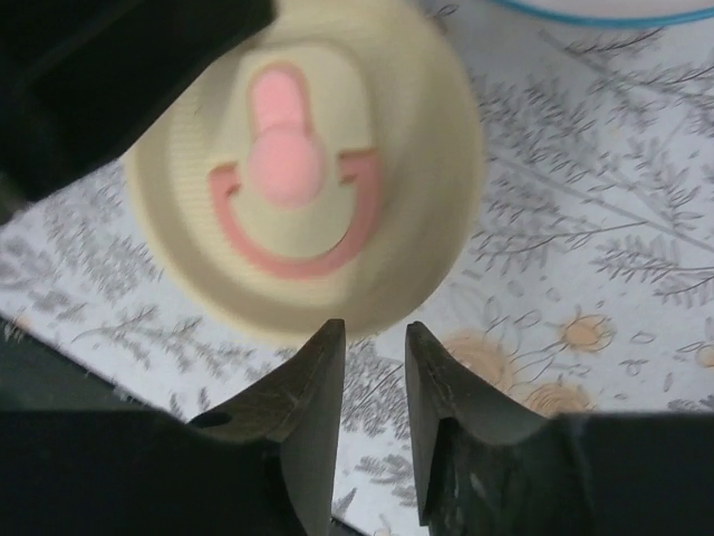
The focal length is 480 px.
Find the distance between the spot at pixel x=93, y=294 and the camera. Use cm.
26.5 cm.
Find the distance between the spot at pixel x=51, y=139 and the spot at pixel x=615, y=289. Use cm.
~19.1 cm
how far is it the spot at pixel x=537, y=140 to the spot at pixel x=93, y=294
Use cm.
It's about 23.6 cm.
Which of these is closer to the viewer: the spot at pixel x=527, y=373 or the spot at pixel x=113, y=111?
Going with the spot at pixel x=113, y=111.
